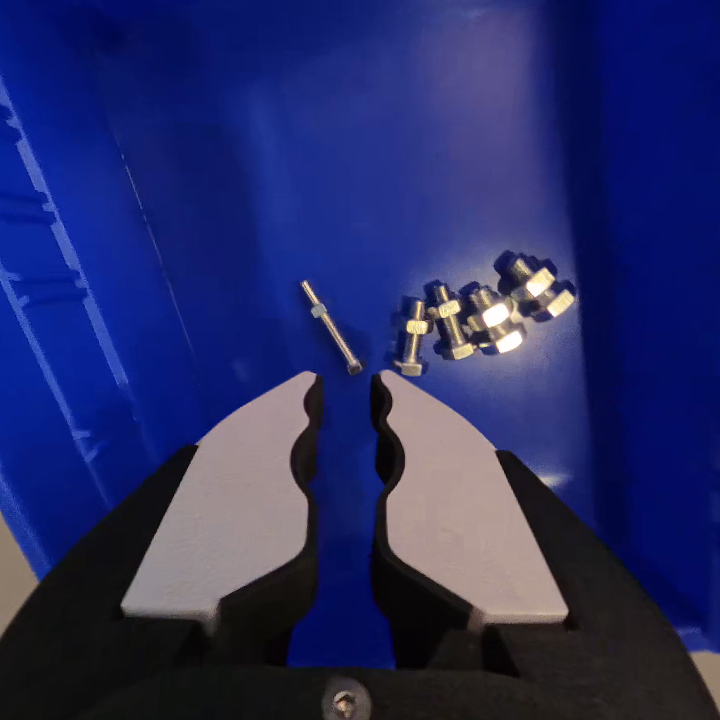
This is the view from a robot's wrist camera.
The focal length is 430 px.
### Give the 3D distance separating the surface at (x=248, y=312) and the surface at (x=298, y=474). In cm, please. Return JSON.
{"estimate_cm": 11.6}

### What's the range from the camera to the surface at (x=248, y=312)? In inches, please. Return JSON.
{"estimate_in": 7.6}

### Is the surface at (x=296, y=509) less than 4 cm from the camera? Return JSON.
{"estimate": false}

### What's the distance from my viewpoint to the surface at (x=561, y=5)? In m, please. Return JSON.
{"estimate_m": 0.167}

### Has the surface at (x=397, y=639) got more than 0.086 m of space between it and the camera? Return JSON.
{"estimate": true}

